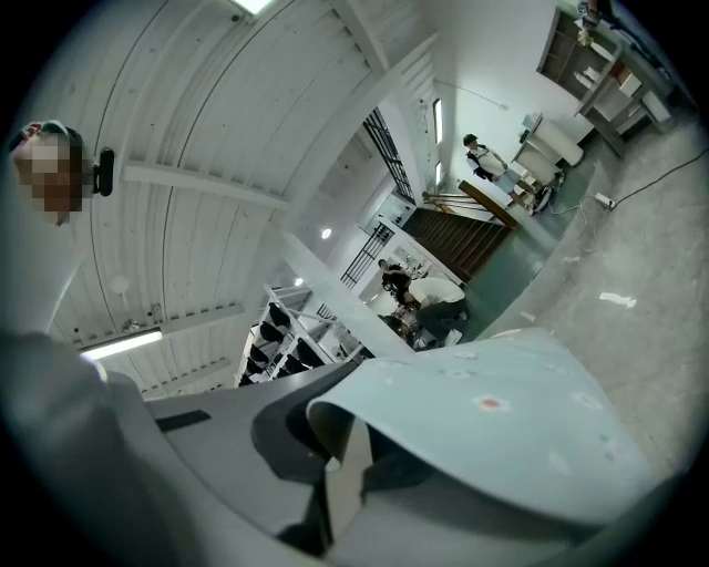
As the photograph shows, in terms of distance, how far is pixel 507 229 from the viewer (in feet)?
8.000

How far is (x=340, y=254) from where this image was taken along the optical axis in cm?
867.4

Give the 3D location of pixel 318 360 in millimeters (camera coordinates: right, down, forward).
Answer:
(-314, 619, 1236)

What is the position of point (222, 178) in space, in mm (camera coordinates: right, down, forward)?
(-1260, -954, 1160)

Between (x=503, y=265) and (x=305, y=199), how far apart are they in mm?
2703

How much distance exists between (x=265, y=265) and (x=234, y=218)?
2.431 ft

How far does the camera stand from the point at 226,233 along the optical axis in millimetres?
1628

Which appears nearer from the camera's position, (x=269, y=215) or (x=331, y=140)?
(x=331, y=140)

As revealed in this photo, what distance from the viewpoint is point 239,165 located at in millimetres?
1226

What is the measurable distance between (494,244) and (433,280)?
6.722 feet

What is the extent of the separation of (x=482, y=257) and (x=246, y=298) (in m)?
4.261

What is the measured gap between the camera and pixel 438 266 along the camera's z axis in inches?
117.82

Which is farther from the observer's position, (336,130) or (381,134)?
(381,134)

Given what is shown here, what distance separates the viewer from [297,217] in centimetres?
197.0

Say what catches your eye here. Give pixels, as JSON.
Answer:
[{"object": "tablecloth", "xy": [500, 416]}]

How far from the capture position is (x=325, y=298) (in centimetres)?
169.4

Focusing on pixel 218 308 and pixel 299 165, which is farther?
pixel 218 308

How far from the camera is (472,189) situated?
249.7 centimetres
